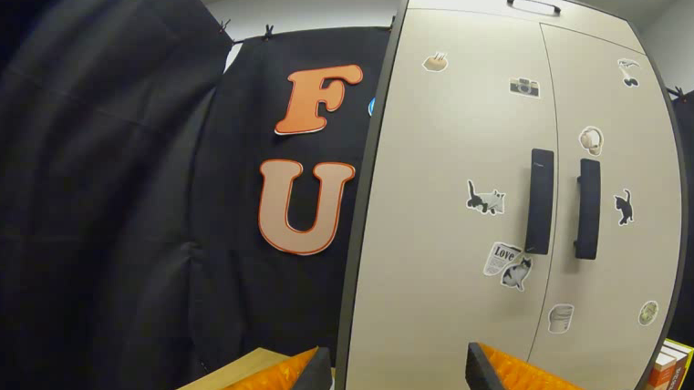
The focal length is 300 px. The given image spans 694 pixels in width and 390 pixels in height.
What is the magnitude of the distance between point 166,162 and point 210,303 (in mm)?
648

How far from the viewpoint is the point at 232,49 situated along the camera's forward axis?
50.09 inches

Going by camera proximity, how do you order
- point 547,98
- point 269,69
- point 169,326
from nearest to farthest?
1. point 547,98
2. point 169,326
3. point 269,69

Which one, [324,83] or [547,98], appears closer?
[547,98]

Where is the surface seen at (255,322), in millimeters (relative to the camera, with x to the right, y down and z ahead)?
(-404, 585, 1076)

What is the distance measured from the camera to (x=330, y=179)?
3.383 ft

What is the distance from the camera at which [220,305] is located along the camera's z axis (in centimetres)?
106.7

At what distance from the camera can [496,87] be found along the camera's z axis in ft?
1.36

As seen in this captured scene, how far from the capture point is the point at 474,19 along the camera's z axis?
17.91 inches

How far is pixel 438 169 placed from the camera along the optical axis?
0.42m

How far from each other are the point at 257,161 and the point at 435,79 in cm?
87.1

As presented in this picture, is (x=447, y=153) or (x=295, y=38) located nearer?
(x=447, y=153)

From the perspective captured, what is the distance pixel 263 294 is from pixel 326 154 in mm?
665

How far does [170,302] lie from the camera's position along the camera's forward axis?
0.89 m

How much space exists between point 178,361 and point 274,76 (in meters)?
1.43

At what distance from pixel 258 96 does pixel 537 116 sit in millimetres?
1151

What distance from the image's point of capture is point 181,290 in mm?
944

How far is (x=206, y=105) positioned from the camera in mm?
1101

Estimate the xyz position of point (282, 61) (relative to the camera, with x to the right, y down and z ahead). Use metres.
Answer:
(-0.331, -0.718, 1.238)

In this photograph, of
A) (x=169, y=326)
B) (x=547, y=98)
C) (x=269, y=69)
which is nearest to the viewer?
(x=547, y=98)

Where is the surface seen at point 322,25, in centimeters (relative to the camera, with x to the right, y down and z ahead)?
(-17.0, -99.1, 127.5)

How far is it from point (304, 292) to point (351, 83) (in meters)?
0.93

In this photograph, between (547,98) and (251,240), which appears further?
(251,240)
